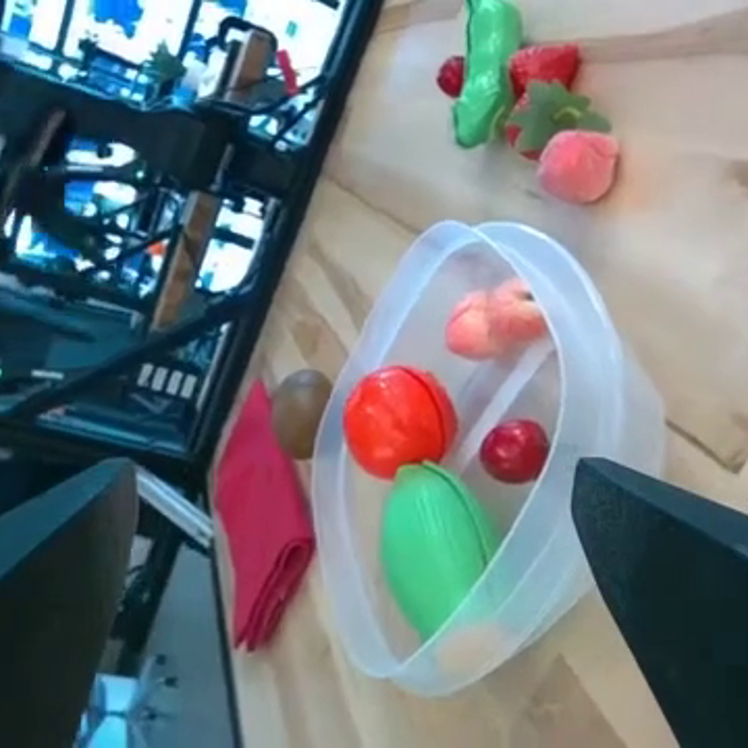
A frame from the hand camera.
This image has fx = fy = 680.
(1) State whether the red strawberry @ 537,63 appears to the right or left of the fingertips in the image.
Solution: Right.
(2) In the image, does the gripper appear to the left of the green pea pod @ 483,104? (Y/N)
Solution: Y.
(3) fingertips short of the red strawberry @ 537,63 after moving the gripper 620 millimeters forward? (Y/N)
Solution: N.
